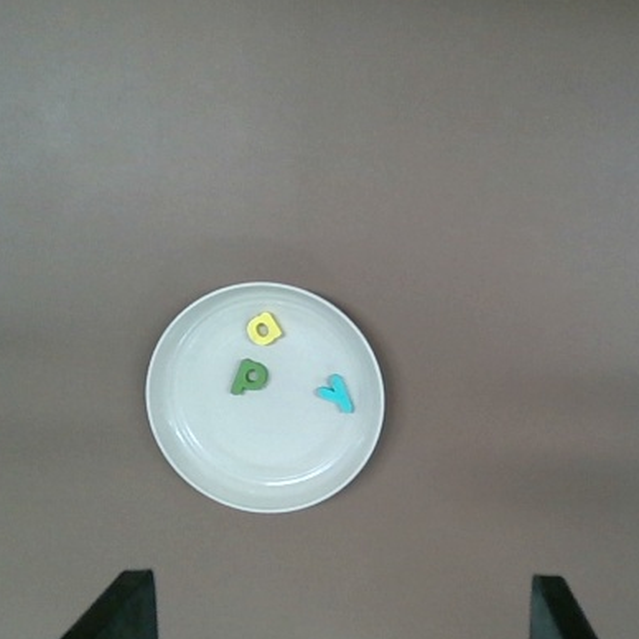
Input: you're the gripper. is the beige plate at [256, 453] less than 0.9 m from your fingertips?
A. Yes B. No
Output: A
